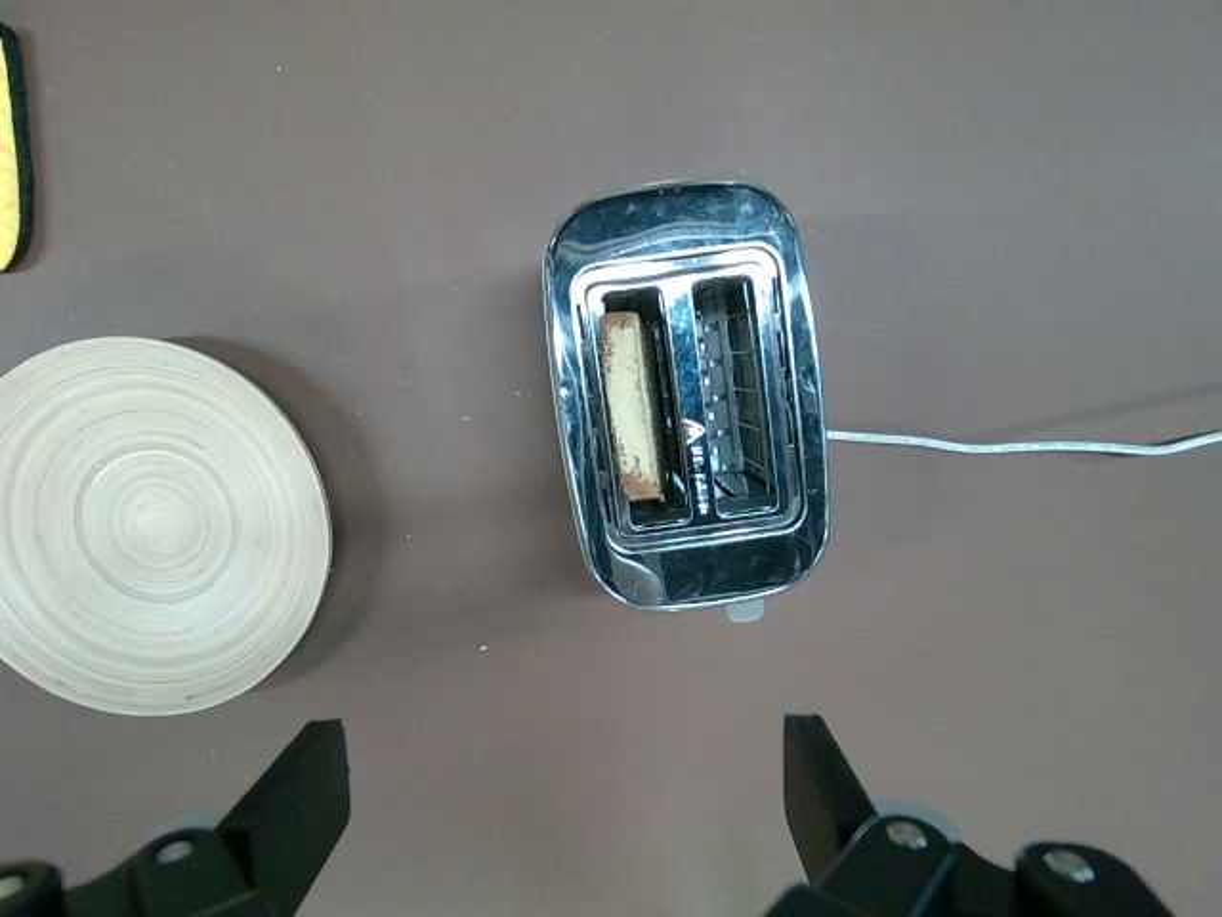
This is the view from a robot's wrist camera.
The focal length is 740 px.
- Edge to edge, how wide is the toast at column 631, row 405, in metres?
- about 0.028m
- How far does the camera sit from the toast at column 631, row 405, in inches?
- about 17.2in
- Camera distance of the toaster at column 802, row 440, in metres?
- about 0.436m
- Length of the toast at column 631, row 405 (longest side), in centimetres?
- about 11.1cm
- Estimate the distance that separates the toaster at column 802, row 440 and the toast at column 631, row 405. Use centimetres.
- about 10.3cm
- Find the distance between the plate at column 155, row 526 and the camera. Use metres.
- about 0.601m
